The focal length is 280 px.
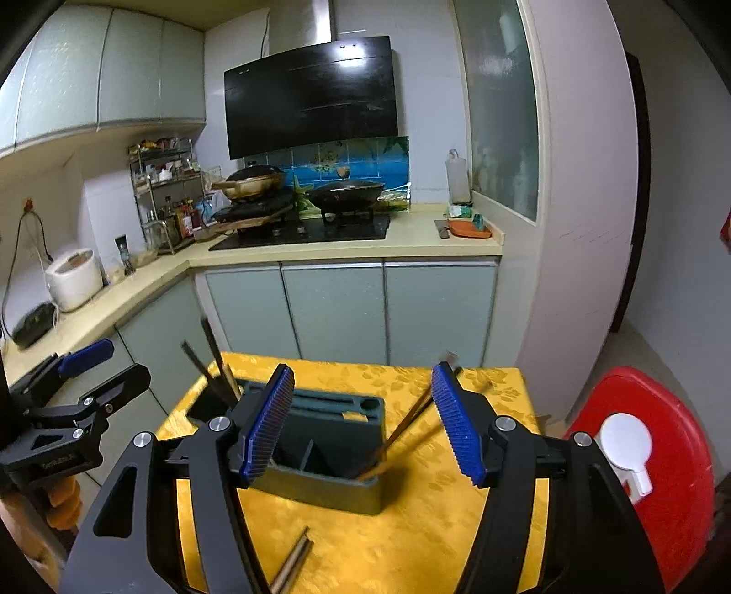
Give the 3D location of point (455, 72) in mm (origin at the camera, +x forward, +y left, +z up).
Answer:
(968, -447, 1093)

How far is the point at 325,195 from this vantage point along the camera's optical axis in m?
0.950

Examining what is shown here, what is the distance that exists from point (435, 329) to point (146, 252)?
1331mm

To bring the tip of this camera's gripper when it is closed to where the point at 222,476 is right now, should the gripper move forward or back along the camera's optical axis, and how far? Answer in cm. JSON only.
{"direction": "back", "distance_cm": 7.4}

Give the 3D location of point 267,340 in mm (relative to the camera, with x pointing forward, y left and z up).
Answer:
(1140, 402, -171)

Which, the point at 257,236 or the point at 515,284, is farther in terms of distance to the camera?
the point at 257,236

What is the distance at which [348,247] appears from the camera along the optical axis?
0.903 meters

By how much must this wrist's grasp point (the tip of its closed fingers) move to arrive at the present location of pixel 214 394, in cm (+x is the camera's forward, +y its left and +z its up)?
(16.6, 18.2, -7.8)

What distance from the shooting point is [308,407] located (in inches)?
10.18

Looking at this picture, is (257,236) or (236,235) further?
(236,235)

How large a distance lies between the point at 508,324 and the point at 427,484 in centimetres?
60.9

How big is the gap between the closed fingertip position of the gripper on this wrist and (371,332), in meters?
0.920

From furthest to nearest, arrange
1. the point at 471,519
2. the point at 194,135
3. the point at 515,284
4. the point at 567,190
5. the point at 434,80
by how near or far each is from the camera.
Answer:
the point at 194,135
the point at 434,80
the point at 515,284
the point at 567,190
the point at 471,519

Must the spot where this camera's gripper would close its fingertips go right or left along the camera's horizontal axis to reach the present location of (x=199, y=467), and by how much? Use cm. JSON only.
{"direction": "left", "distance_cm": 4.4}

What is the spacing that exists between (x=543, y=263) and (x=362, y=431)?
1.853 feet

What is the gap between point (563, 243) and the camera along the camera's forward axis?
20.66 inches

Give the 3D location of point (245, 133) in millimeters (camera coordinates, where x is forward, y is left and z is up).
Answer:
(1121, 575, 818)

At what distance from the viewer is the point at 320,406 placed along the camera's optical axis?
25.8 centimetres

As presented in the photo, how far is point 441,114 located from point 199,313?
1.450 m

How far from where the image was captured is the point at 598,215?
472 millimetres

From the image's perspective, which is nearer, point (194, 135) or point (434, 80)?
point (434, 80)

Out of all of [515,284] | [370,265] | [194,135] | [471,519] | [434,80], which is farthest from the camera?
[194,135]

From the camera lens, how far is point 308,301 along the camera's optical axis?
1.016 metres

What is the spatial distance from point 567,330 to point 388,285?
0.591 meters

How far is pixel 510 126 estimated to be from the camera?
62.3cm

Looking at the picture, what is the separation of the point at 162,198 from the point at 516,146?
60.18 inches

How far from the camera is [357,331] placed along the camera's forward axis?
1.050 metres
